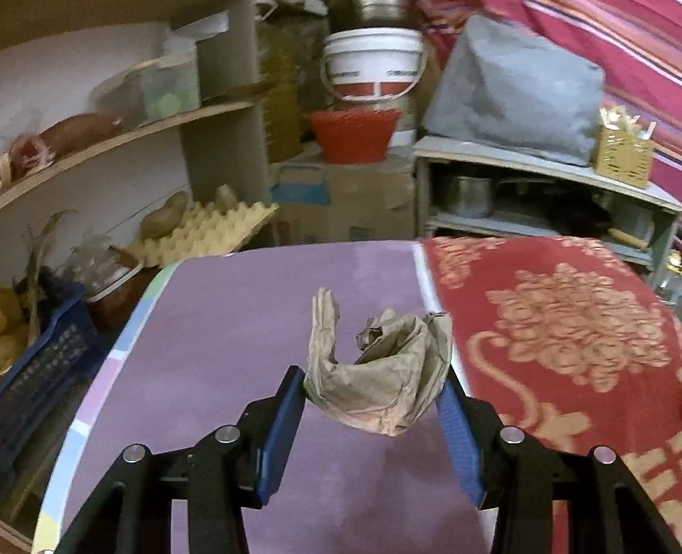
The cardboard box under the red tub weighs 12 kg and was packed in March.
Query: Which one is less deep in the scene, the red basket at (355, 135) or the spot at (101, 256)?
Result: The spot at (101, 256).
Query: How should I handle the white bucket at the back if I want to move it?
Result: Take off the metal pot stacked on top of it first, then lift the bucket carefully with both hands.
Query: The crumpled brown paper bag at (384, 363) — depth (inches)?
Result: 4.1 inches.
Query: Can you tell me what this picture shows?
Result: A two-jawed gripper holds crumpled brown paper over a surface covered in purple and red floral cloth, with cluttered shelves, a cardboard box, buckets and a striped fabric behind it.
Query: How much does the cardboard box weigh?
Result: 12 kg
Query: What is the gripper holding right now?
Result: It is holding a crumpled piece of brown paper, possibly a paper bag, between its two jaws.
